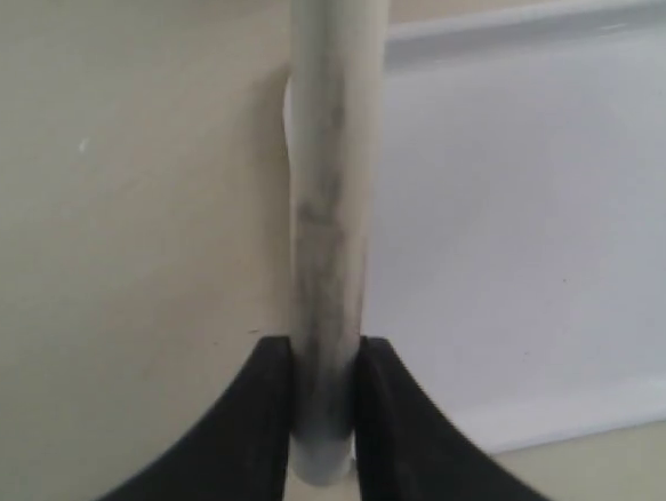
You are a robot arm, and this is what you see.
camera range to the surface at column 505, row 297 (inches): 10.2
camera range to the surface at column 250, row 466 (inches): 2.8
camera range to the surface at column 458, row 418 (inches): 10.5
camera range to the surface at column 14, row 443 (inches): 9.8
